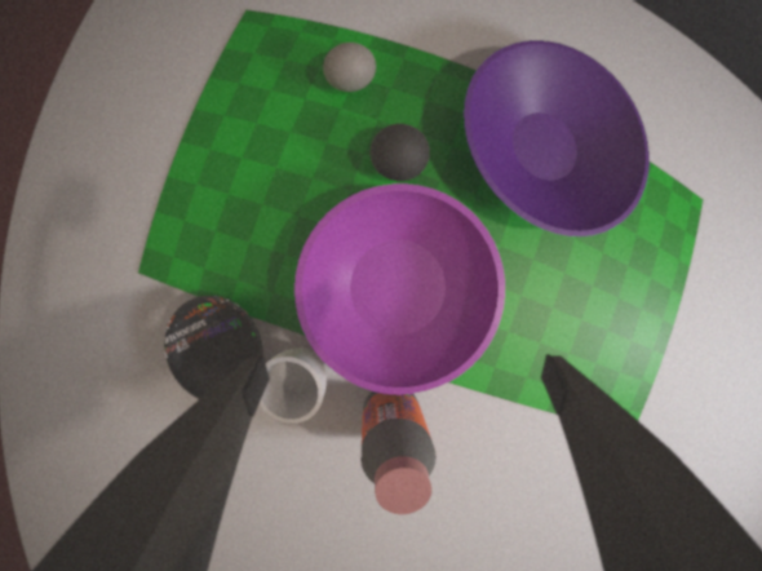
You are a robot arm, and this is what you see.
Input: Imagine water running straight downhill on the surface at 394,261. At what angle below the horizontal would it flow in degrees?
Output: 0
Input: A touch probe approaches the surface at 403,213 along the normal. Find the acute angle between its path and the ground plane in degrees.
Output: 42
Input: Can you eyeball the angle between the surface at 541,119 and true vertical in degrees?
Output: 89
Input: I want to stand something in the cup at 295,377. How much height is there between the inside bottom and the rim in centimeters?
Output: 5
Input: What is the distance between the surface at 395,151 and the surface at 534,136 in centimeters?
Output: 13
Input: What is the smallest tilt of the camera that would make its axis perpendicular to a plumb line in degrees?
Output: 87
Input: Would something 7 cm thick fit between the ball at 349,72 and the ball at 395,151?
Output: No.
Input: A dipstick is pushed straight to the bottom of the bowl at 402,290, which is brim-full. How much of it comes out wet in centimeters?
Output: 4
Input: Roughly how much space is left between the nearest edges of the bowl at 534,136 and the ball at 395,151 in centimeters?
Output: 3
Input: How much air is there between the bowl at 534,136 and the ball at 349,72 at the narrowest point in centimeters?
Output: 7
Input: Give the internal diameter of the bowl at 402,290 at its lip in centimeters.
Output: 13
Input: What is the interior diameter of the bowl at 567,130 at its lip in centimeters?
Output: 15
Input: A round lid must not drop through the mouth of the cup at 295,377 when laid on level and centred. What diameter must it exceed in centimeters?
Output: 4
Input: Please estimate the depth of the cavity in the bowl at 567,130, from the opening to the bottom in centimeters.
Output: 4
